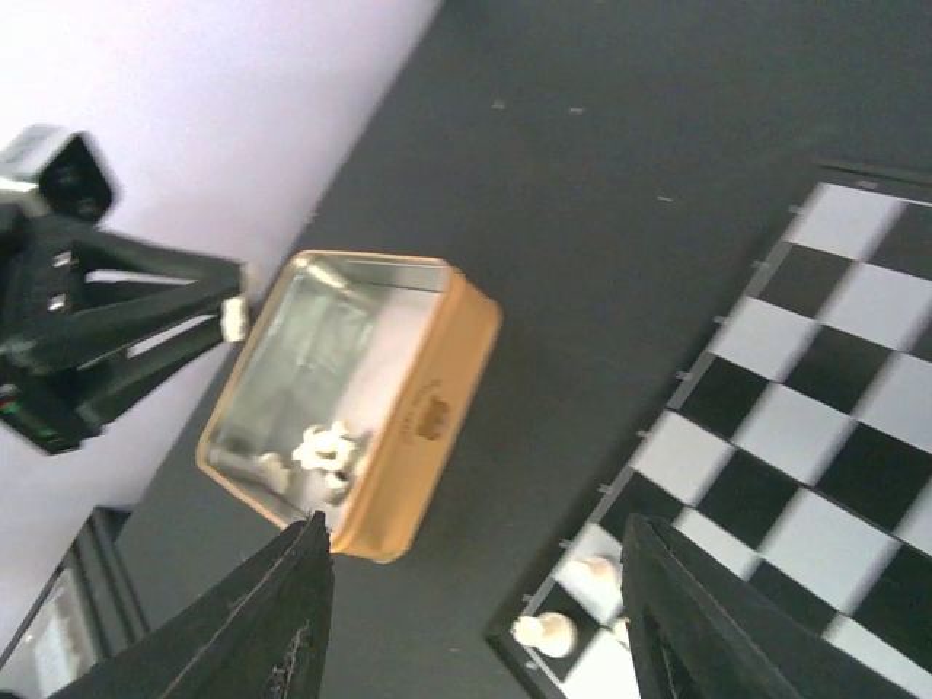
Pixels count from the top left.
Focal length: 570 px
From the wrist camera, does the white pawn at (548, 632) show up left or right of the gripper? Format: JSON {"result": "right"}
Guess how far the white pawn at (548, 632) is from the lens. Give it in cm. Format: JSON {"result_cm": 24.1}
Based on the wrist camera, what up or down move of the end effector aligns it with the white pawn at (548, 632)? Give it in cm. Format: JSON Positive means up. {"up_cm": -14.2}
